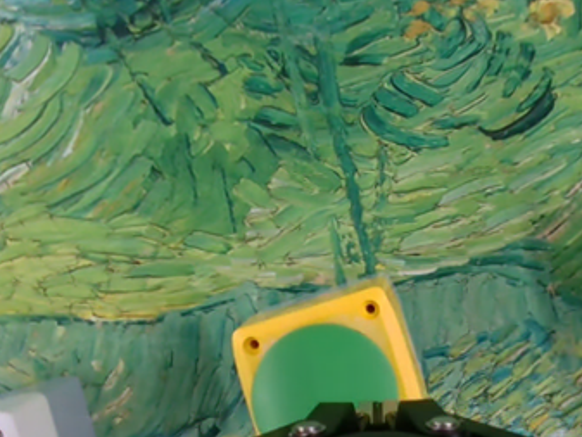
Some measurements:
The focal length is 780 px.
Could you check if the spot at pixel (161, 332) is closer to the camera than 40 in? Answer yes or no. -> Yes.
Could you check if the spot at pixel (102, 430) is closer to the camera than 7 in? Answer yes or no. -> No.
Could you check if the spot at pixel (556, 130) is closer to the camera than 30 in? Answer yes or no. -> Yes.
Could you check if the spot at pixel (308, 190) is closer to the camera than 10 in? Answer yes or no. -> No.
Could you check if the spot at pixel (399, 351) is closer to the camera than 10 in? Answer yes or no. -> No.
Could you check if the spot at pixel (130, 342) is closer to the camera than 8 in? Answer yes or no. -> No.
